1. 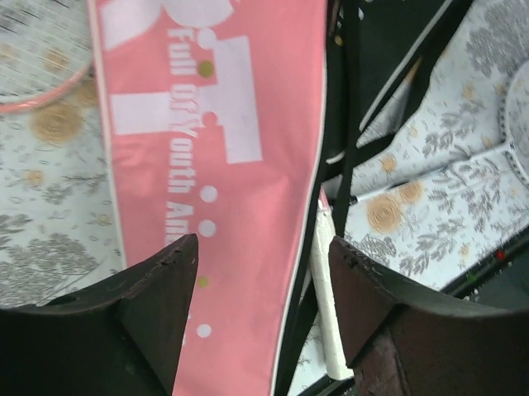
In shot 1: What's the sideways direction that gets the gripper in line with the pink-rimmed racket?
Left
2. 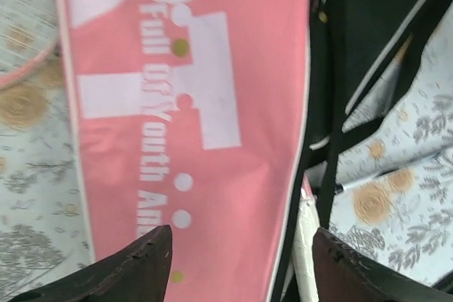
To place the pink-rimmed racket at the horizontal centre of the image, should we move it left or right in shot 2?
Right
